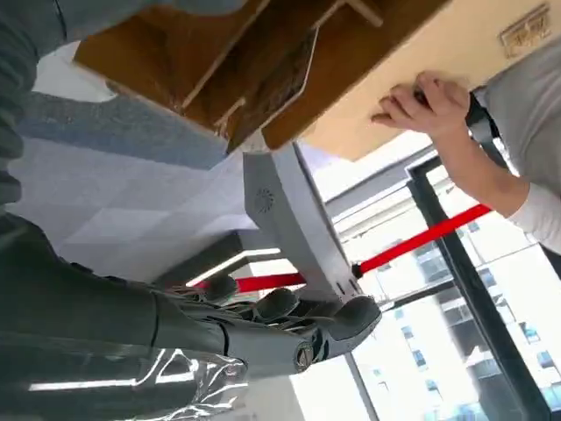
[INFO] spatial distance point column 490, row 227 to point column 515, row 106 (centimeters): 274.1
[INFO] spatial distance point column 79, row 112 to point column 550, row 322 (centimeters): 346.9
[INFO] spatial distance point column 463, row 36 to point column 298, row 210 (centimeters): 100.7
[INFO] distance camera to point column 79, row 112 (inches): 55.7
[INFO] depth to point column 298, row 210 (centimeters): 143.7
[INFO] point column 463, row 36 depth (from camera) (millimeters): 466
